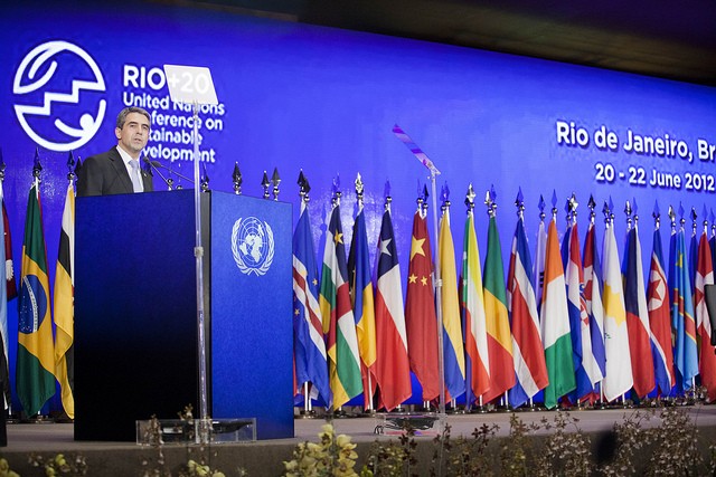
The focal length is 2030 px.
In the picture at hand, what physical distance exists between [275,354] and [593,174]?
13.2m

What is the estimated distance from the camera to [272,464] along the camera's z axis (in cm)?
650

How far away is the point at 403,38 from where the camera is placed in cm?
1907

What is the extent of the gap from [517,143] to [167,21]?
14.5ft

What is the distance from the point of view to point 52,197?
51.1 feet

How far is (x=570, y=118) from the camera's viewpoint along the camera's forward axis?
20.4 metres

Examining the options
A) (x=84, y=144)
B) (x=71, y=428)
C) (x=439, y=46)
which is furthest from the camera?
(x=439, y=46)

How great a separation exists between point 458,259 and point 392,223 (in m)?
1.24

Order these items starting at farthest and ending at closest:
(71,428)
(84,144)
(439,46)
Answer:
(439,46), (84,144), (71,428)

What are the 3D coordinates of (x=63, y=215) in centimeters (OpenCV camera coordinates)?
(-219, -17, 1507)

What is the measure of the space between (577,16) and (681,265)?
2.78m

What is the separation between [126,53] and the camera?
643 inches

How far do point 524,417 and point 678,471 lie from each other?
724 cm

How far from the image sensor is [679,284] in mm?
19712

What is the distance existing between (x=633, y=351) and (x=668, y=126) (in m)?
3.56

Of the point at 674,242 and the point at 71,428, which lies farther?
the point at 674,242

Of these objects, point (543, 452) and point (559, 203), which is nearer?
point (543, 452)

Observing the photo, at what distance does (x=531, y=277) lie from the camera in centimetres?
1824

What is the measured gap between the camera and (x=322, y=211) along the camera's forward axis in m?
17.6

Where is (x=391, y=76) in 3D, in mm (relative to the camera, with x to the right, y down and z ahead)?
(303, -1489, 18653)

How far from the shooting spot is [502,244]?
1928 centimetres

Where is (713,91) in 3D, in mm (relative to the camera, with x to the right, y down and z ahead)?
(3966, -1649, 22694)
